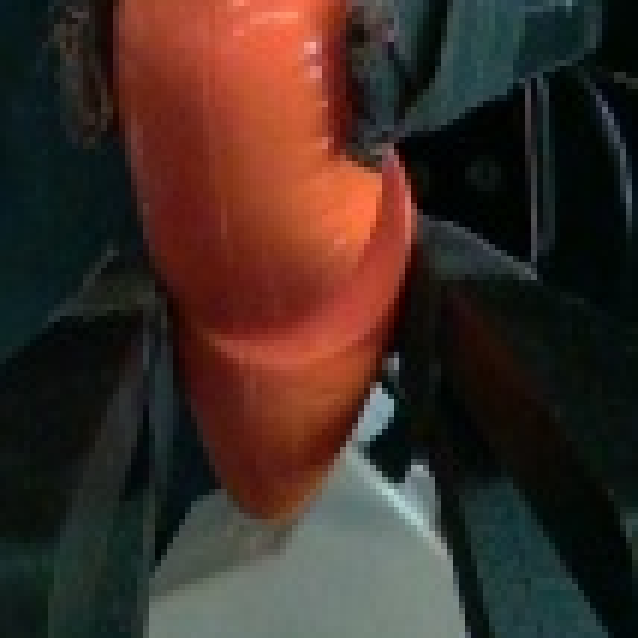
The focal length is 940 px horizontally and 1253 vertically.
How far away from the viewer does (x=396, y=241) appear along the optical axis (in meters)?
0.121

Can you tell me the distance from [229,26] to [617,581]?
0.173 ft

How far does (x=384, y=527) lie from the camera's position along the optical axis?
332 millimetres

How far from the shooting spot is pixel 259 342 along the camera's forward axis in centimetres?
11.6

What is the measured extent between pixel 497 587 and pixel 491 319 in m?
0.026

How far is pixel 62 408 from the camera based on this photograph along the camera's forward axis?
0.094m

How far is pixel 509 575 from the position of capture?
11.7 centimetres

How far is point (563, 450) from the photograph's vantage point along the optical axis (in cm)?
8.7

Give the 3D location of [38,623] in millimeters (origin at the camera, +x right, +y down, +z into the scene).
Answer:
(-22, 17, 73)

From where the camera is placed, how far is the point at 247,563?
35.0 centimetres

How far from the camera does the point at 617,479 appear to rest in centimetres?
8.1

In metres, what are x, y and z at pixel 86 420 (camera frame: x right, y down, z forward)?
(-0.023, 0.007, 0.092)

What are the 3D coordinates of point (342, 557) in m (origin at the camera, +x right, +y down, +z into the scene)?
(0.007, 0.061, 0.340)

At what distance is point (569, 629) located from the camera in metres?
0.114
